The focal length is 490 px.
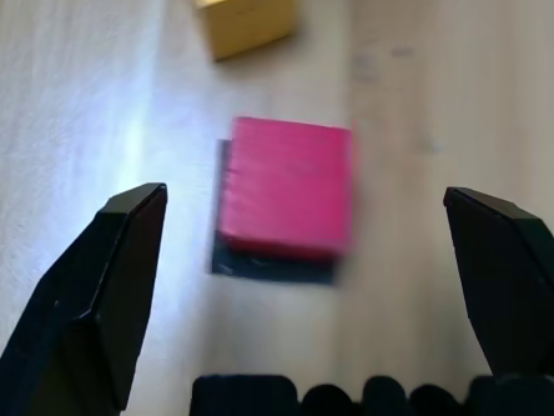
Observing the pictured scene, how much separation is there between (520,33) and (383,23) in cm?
6.2

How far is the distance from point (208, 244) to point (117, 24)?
0.103 m

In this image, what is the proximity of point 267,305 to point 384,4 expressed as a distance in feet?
0.464

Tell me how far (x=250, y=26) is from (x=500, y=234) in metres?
0.130

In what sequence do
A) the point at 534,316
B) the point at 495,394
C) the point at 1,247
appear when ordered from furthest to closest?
1. the point at 1,247
2. the point at 534,316
3. the point at 495,394

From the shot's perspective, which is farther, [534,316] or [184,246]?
[184,246]

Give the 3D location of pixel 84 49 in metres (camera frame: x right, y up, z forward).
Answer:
(-0.081, 0.067, 0.201)

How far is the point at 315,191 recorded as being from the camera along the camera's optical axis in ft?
0.508

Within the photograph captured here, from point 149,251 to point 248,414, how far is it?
59 millimetres

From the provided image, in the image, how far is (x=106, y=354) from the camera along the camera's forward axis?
0.085 metres

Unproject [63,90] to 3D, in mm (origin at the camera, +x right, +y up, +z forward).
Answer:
(-88, 48, 196)

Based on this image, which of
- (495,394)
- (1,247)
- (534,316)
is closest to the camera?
(495,394)

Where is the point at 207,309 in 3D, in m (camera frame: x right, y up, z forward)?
(-0.025, -0.037, 0.182)

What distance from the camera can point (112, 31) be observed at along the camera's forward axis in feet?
0.670

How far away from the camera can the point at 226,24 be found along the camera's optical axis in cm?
18.3

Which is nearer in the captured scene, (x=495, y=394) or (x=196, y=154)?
(x=495, y=394)

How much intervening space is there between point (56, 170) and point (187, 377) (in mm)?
93

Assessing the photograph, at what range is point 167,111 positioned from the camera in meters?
0.198

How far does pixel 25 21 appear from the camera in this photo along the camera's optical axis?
202 millimetres

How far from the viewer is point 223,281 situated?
185mm

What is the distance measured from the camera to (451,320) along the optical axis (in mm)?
184

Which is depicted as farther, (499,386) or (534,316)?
(534,316)

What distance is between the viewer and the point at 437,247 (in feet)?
0.628
